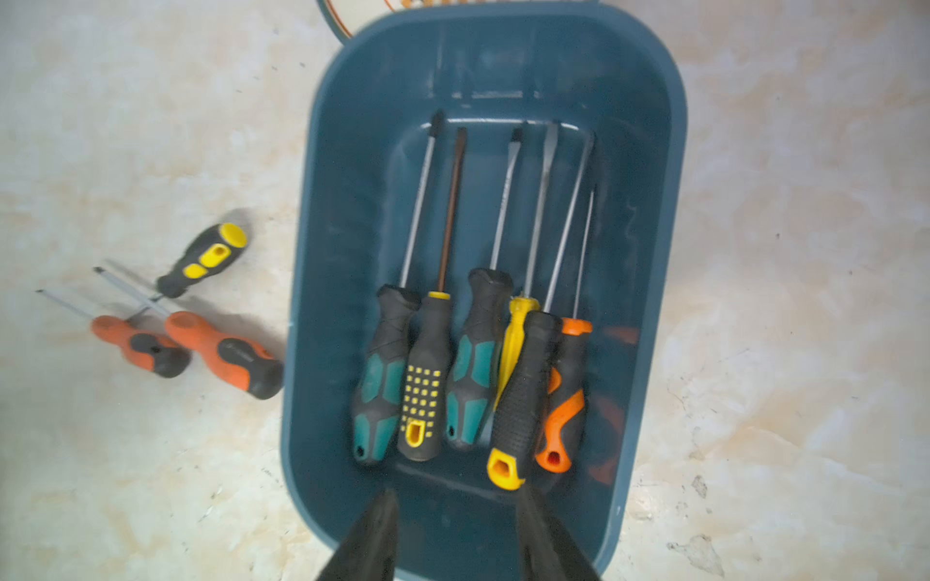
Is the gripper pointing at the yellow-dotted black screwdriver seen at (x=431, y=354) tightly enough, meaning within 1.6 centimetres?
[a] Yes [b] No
b
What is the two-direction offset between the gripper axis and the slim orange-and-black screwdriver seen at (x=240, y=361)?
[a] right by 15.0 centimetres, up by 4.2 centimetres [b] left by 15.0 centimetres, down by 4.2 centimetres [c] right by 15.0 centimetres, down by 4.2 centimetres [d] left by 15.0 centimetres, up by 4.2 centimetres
b
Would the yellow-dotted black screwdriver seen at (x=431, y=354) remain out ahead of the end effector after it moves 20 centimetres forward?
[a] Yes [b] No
b
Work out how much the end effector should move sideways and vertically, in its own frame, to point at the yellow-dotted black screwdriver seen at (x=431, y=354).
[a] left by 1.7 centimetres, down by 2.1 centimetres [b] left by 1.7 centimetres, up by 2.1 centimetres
a
